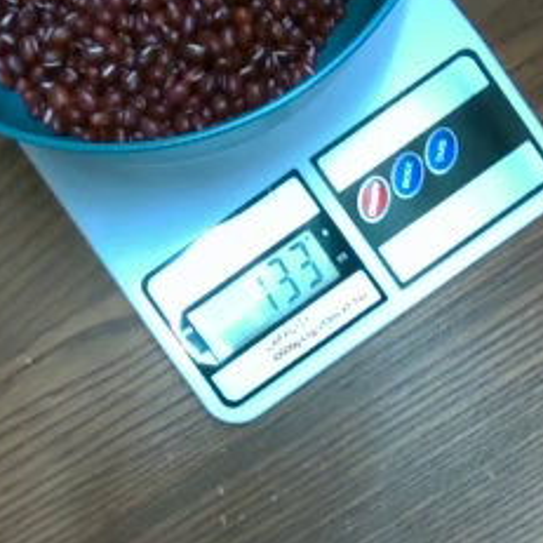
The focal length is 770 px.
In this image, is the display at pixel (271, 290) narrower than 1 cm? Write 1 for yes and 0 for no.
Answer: 0
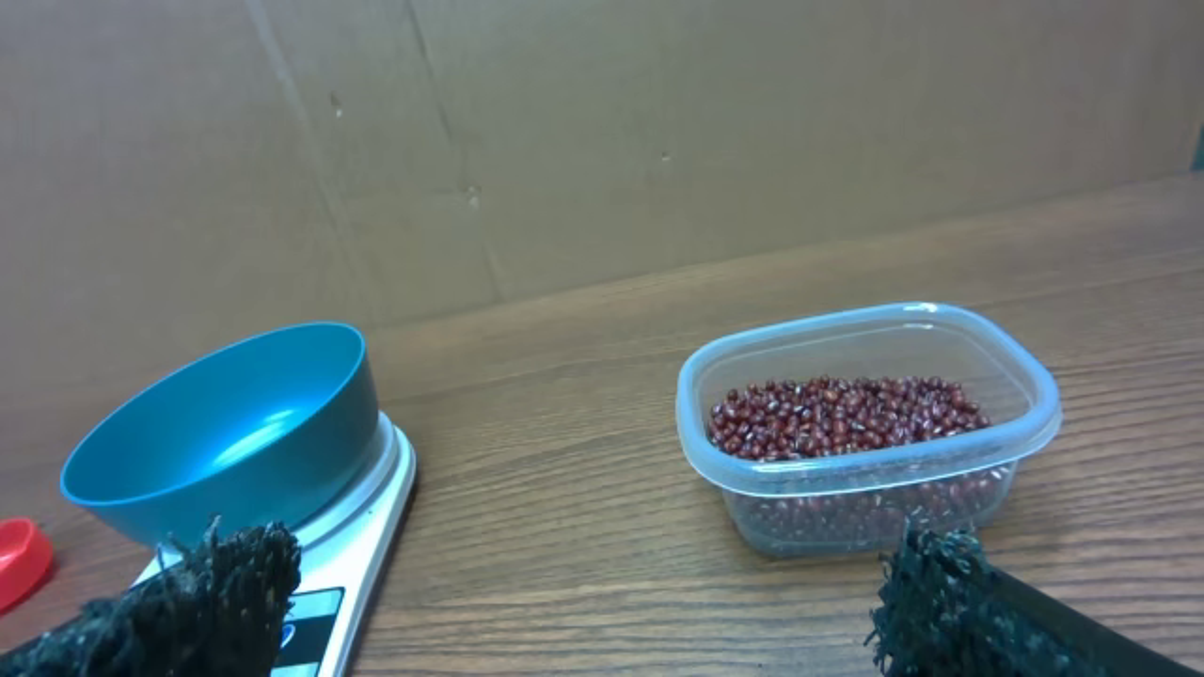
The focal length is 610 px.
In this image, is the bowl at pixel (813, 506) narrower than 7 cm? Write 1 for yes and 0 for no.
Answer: 0
